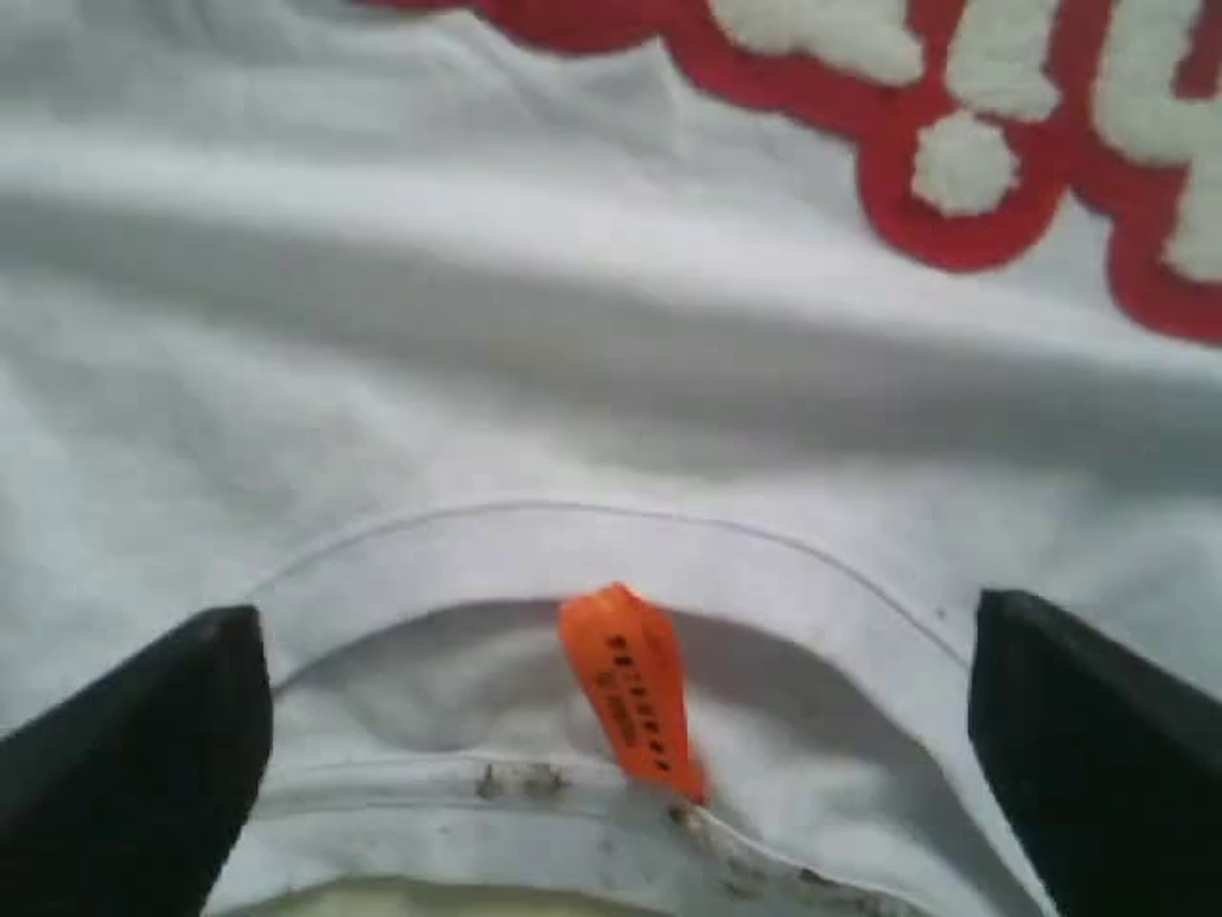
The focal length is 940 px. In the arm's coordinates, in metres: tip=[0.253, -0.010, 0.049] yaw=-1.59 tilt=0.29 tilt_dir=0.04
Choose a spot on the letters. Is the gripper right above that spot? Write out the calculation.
Letters: at (955, 98)
Going straight down, the gripper lands at: (621, 553)
Gap right in the image ≈ 0.063 m
Gap up in the image ≈ 0.088 m
Image right, in the arm's axes = (cos(yaw), sin(yaw)) = (cos(-1.59), sin(-1.59)) = (-0.019, -1.000)
Image up, in the arm's axes = (-sin(yaw), cos(yaw)) = (1.000, -0.019)
Move = gap right × image right + gap up × image up = 0.063 × (-0.019, -1.000) + 0.088 × (1.000, -0.019) = (0.087, -0.065) m
Target = tip + move = (0.253, -0.010) + (0.087, -0.065) = (0.340, -0.075) m
Distance to move = √(0.087² + (-0.065)²) = 0.109 m
Lined up (within 0.02 m)? 0.109 ≥ 0.02, so no
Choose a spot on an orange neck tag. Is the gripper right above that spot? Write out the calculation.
Orange neck tag: at (631, 690)
Going straight down, the gripper lands at: (621, 553)
Gap right in the image ≈ 0.001 m
Gap up in the image ≈ -0.026 m
Image right, in the arm's axes = (cos(yaw), sin(yaw)) = (cos(-1.59), sin(-1.59)) = (-0.019, -1.000)
Image up, in the arm's axes = (-sin(yaw), cos(yaw)) = (1.000, -0.019)
Move = gap right × image right + gap up × image up = 0.001 × (-0.019, -1.000) + (-0.026) × (1.000, -0.019) = (-0.026, -0.001) m
Target = tip + move = (0.253, -0.010) + (-0.026, -0.001) = (0.227, -0.011) m
Distance to move = √((-0.026)² + (-0.001)²) = 0.026 m
Lined up (within 0.02 m)? 0.026 ≥ 0.02, so no
